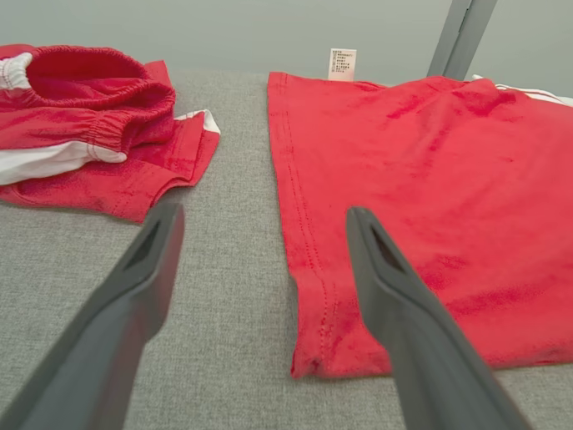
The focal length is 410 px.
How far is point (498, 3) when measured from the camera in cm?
67.3

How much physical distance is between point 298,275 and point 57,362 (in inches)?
5.85

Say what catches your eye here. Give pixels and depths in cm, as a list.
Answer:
- shorts [59, 127]: 21.4 cm

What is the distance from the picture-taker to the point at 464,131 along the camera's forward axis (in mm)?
352

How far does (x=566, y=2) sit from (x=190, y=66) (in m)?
0.64

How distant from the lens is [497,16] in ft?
2.25

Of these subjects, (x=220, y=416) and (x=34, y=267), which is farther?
(x=34, y=267)

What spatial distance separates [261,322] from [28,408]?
0.14m

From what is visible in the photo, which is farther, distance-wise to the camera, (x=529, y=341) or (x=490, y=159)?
(x=490, y=159)

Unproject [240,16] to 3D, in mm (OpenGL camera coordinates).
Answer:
(-75, 329, -653)

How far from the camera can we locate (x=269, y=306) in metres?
0.20

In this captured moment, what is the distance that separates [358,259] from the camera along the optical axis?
0.10 metres

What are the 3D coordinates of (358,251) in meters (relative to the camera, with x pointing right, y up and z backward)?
(0.016, -0.008, -0.096)

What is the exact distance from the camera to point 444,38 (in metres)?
0.70

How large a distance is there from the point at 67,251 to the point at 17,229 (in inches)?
1.46

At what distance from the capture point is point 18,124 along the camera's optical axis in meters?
0.22

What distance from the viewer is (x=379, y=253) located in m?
0.09

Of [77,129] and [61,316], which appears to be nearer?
[61,316]
